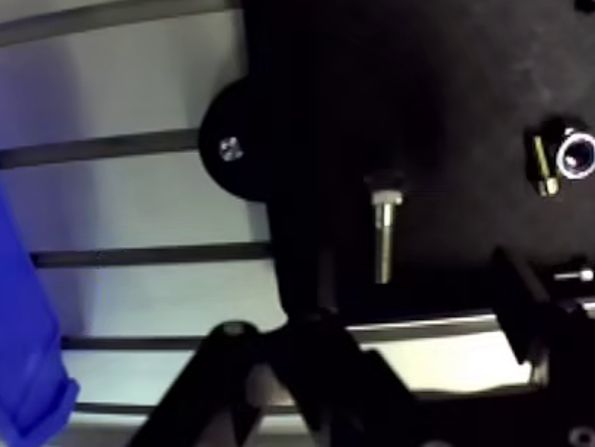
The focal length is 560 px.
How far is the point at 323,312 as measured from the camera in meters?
0.136

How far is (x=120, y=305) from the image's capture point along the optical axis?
0.796 feet

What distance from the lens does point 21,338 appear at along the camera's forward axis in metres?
0.212

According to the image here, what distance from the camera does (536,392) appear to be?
0.103 metres

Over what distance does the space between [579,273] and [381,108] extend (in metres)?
0.113

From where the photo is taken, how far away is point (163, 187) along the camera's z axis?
21.1 cm

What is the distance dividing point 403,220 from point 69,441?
236mm

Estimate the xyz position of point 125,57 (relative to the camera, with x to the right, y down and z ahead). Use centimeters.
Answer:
(-6.1, -5.8, 18.4)

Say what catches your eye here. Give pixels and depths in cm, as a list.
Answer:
- bolt (386, 233): 20.0 cm

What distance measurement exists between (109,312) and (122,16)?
0.133 meters

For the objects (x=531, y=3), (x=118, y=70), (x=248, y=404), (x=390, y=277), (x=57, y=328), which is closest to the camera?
(x=248, y=404)

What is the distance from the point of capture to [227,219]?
0.217m

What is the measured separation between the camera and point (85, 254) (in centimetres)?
23.3

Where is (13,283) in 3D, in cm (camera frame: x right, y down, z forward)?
(-12.0, 2.5, 21.4)

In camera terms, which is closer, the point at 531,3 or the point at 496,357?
the point at 531,3

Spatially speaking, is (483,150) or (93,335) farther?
(93,335)

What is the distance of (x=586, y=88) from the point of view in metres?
0.178

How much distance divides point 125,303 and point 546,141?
7.40 inches
